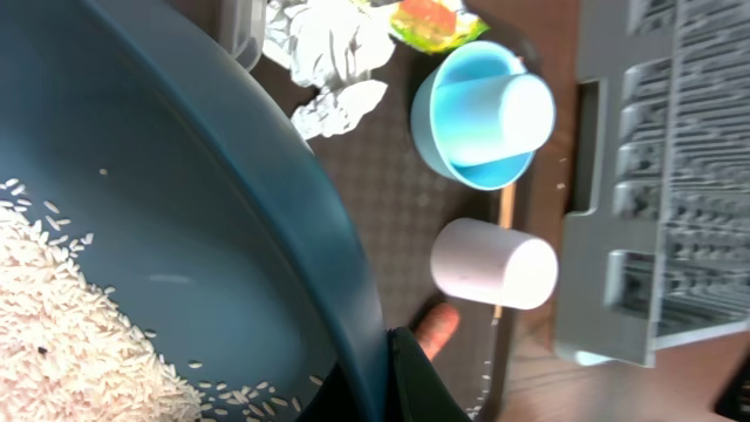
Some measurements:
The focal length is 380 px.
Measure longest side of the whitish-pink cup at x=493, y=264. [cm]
10.2

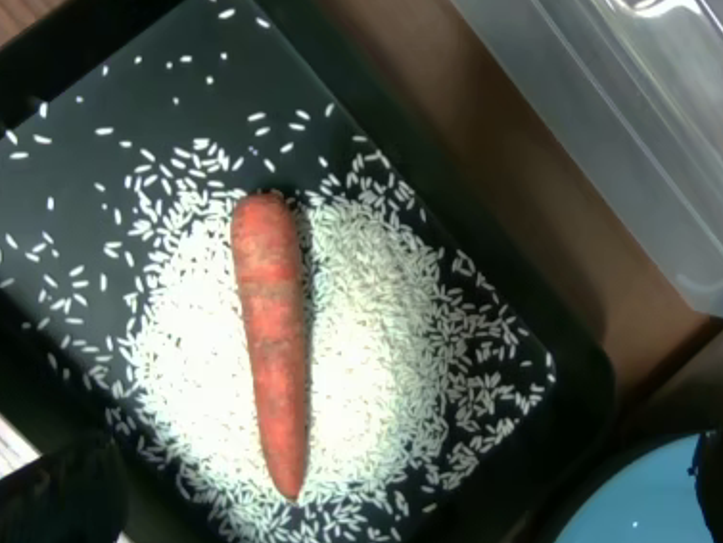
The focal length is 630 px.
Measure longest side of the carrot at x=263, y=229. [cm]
13.1

